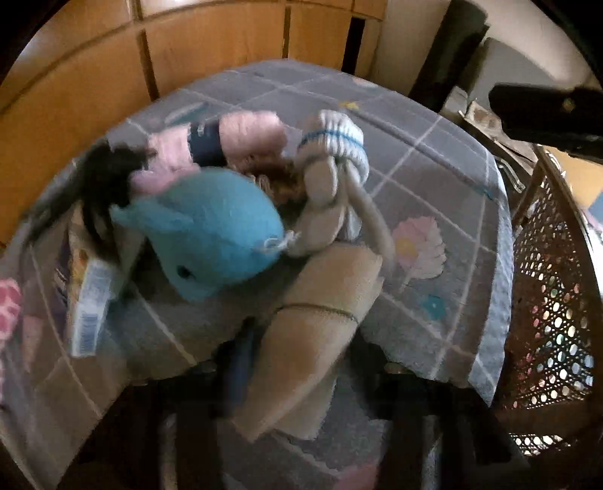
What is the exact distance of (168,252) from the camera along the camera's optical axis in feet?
0.29

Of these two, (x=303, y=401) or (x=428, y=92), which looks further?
(x=428, y=92)

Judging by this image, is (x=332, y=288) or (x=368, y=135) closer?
(x=332, y=288)

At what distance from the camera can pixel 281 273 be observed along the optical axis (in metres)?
0.14

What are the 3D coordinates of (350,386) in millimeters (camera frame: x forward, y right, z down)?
(114, 28, 68)

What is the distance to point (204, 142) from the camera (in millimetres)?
141

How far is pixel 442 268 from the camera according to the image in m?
0.15

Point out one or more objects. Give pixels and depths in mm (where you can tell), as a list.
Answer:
- small printed packet (90,301)
- blue plush whale (211,233): 86 mm
- beige folded cloth (312,324): 98 mm
- dark band (206,143)

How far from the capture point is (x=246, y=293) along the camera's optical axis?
134 millimetres

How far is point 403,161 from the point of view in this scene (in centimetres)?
20.2

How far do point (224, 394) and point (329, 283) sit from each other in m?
0.07

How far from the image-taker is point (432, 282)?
5.62 inches

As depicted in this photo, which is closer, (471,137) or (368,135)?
(368,135)

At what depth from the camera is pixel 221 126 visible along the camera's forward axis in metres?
0.14

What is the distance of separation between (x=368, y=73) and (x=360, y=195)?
1085mm

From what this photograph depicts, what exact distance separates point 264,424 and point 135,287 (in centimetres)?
11.9

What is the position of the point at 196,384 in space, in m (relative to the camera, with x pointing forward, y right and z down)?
(0.069, -0.037, 0.044)

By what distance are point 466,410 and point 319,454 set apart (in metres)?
0.08
